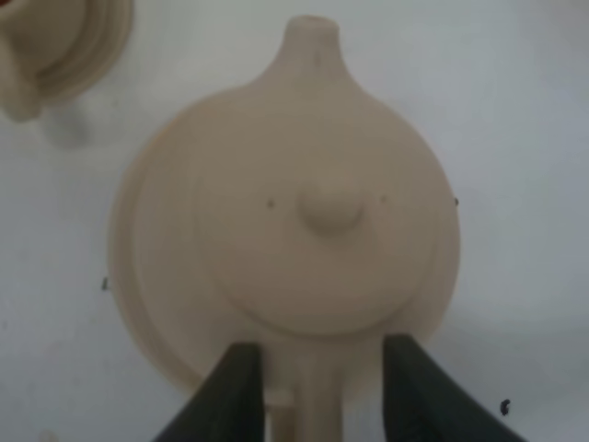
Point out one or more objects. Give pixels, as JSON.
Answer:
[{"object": "loop handle", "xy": [304, 401]}]

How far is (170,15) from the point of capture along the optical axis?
20.2 cm

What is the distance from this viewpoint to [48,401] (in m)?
0.17

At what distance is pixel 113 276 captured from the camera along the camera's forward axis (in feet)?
0.59

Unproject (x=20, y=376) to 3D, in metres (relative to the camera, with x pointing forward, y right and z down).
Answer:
(0.172, -0.084, 0.047)

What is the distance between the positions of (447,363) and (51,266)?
5.35 inches

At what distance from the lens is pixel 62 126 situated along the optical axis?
0.19 metres

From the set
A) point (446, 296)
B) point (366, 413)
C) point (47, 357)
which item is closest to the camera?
point (366, 413)

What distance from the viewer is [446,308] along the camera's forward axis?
0.20 meters

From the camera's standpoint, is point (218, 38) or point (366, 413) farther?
point (218, 38)

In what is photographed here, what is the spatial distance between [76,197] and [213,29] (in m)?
0.08

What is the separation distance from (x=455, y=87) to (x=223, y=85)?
8.8 cm

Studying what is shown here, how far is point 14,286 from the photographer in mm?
177

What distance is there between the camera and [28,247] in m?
0.18

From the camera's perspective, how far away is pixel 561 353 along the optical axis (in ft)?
0.67

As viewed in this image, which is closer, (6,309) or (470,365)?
(6,309)

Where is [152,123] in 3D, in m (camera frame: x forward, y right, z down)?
(0.193, -0.050, -0.033)

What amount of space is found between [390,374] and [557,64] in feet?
0.59
